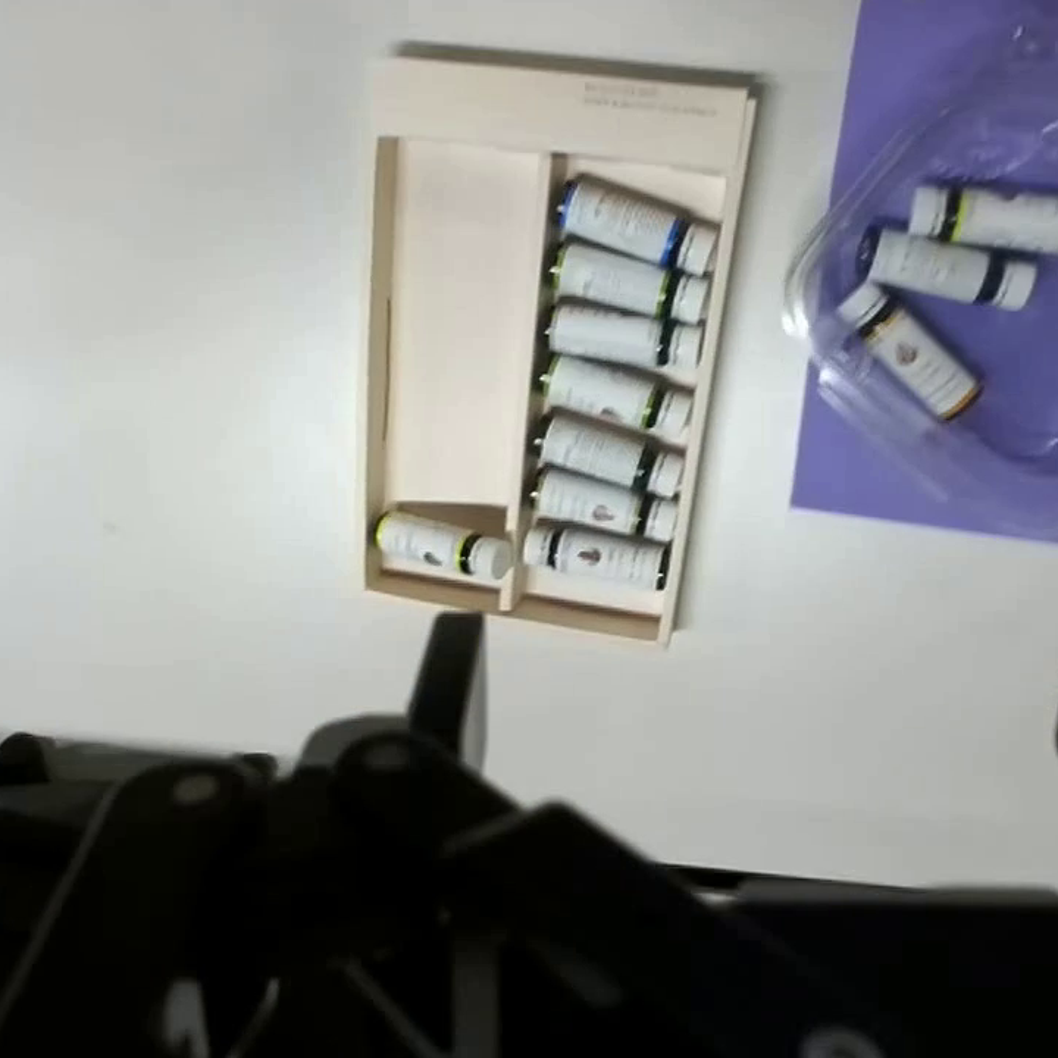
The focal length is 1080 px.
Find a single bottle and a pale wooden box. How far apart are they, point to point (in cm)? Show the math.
Single bottle: at (426, 545), depth ~ 58.4 cm
Pale wooden box: at (492, 106), depth ~ 51.6 cm
Difference across the image ~ 21.5 cm
Depth difference = 58.4 - 51.6 = 6.8 cm
Straight-line distance = sqrt(difference across the image**2 + depth difference**2) = sqrt(21.5**2 + 6.8**2) = 22.5 cm
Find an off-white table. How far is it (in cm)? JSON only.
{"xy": [191, 384], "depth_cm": 61.8}
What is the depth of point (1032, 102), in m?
0.488
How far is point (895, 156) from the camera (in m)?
0.506
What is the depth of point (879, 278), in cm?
50.8
